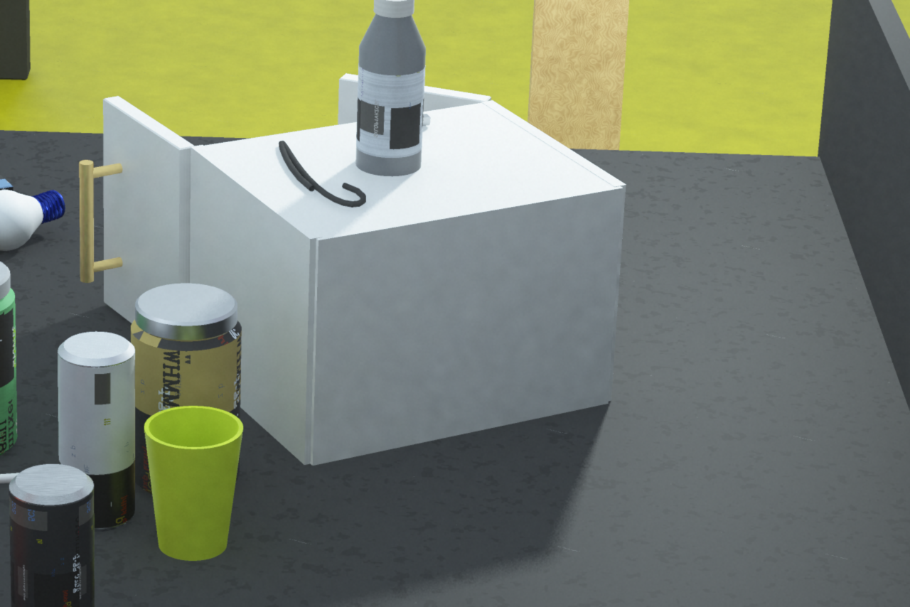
Input: How far away does the bottle @ (390, 92) sit from the point where this was shot?
(A) 2.31 metres (B) 5.02 metres (C) 3.41 metres
Output: A
Input: Which has more distance from the camera: the bulb @ (26, 215) or the can @ (99, 420)?
(A) the bulb (B) the can
Output: A
Input: Kindly provide the distance between the bottle @ (390, 92) and the cup @ (193, 478).
(A) 0.36 metres (B) 1.69 metres (C) 0.78 metres
Output: A
